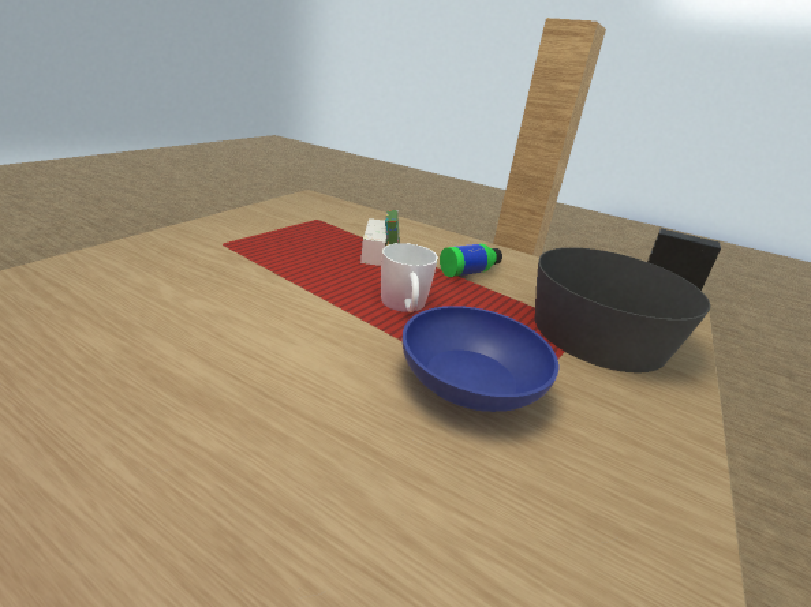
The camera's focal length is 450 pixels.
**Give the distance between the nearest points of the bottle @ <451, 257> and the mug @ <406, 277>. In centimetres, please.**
8.7

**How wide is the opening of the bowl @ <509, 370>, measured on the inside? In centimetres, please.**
16.9

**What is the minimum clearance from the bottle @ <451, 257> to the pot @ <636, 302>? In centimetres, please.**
10.9

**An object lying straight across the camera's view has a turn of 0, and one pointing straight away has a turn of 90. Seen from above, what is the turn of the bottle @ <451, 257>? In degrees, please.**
31

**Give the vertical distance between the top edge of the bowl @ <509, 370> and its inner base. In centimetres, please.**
4.5

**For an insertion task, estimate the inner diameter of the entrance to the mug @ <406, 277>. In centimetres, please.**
7.9

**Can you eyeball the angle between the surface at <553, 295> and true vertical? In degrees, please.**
10

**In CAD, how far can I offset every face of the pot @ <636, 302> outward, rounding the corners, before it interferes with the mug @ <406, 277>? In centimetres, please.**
14.5

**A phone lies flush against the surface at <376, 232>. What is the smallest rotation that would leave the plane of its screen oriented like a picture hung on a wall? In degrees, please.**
90

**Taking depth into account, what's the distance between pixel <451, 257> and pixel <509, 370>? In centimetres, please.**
27.3

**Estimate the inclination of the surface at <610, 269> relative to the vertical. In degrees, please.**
10

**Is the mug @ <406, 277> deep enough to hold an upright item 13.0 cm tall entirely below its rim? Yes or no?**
No

